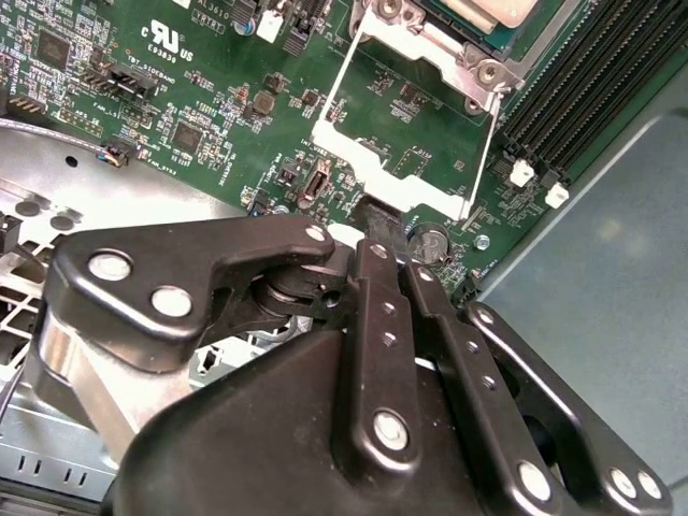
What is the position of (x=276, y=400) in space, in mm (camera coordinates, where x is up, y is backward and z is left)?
(-23, -67, 10)

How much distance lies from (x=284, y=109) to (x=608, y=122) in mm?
138

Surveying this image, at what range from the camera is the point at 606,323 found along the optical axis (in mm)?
154

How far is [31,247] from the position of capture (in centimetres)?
20.6

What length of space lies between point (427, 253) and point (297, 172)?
75 millimetres

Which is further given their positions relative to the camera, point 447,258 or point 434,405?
point 447,258

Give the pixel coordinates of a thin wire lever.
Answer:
(484, 155)

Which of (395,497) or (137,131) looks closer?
(395,497)

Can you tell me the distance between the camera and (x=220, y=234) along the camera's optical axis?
0.10 m

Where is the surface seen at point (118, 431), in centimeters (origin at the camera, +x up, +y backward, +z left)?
(-2.7, -6.4, 3.4)

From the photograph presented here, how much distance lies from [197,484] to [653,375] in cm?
14.1

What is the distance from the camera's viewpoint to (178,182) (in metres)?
0.21

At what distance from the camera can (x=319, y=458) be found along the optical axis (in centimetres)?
6.1

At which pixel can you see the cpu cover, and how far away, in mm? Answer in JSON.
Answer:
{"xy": [355, 159], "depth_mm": 139}

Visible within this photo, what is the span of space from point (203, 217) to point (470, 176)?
137 millimetres

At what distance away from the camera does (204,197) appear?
0.22 meters

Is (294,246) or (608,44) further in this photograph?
(608,44)

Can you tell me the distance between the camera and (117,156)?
0.18 meters

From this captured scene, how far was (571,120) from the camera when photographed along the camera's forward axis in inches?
7.00
